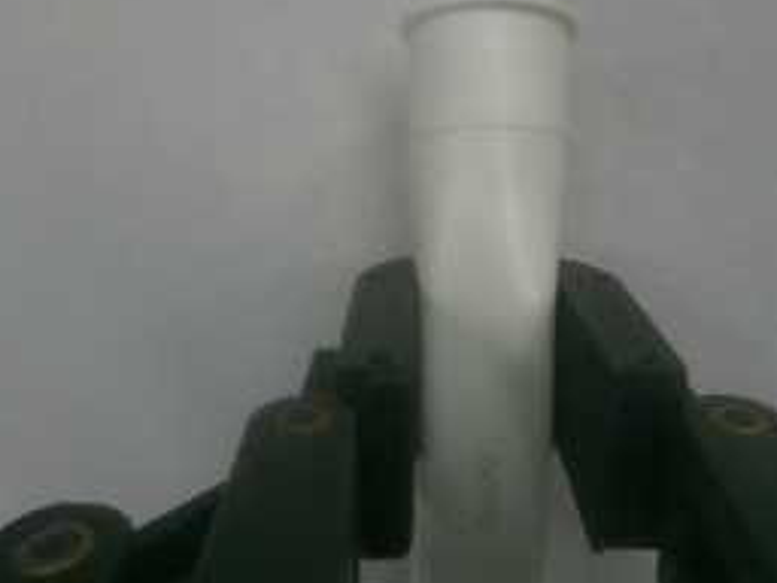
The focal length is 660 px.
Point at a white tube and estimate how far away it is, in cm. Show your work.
Pixel: (487, 207)
Edge pixels: (420, 311), (553, 311)
Size in the image = 553 - 420 = 133 px
Real size ~ 1.7 cm
Distance = focal length * real size / size in the image = 660 * 1.7 / 133 = 8.4 cm
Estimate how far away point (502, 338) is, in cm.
7.9
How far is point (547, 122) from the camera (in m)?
0.079
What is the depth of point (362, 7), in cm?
12.4
